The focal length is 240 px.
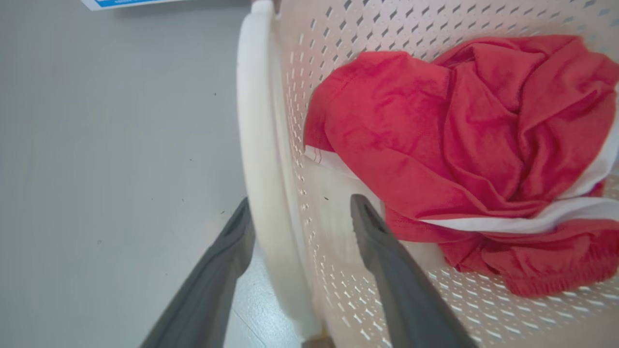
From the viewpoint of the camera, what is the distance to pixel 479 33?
0.171 m

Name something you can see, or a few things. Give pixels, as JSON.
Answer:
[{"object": "white loop handle", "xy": [256, 120]}]

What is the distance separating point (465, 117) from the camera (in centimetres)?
18.2

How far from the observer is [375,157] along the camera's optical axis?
0.605 ft

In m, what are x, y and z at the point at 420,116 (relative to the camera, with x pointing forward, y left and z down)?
(0.188, -0.090, -0.053)

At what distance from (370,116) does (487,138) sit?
0.095 meters

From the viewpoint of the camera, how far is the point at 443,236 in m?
0.188

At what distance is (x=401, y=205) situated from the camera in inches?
7.24

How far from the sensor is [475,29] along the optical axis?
0.170 m

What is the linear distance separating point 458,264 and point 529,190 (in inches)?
3.12

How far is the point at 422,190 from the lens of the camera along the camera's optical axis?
179 mm

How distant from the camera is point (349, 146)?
18.6 cm

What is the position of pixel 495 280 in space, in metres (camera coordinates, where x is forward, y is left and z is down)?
(0.177, -0.145, 0.075)

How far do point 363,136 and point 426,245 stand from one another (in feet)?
0.355
